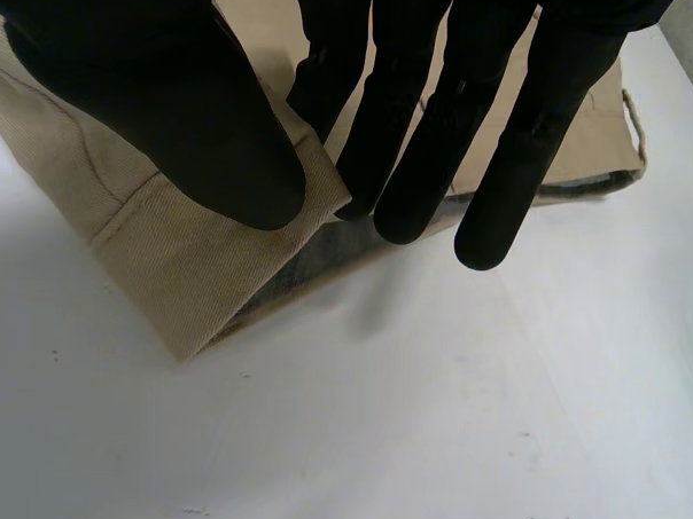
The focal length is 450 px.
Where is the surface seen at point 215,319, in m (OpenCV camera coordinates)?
(-0.035, 0.016, 0.121)

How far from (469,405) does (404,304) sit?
0.164 feet

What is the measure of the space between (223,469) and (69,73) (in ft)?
0.370

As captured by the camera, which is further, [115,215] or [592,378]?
[592,378]

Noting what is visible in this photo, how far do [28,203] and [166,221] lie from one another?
44 millimetres

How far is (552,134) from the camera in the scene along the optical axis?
115 millimetres

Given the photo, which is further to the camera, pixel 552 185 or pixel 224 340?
pixel 552 185

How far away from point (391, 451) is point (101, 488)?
9.2cm

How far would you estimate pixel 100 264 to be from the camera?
0.128 meters

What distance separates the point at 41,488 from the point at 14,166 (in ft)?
0.285

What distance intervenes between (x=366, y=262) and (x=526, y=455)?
109 mm

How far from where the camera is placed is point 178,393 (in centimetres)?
13.0

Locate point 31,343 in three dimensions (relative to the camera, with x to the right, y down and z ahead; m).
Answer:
(-0.082, 0.022, 0.116)

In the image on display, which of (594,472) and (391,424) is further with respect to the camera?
(594,472)

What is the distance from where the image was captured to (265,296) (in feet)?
0.512

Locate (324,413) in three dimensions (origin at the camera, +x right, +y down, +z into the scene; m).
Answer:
(-0.008, 0.052, 0.152)

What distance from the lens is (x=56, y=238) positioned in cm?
12.7

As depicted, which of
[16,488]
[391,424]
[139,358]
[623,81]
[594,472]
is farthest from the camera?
[623,81]

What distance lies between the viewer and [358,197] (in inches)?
5.27

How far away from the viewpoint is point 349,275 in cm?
17.7

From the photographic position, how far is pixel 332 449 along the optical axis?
0.149 meters

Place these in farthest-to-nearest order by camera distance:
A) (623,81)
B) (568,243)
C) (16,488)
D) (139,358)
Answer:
(623,81) → (568,243) → (139,358) → (16,488)

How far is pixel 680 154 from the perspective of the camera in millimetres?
443
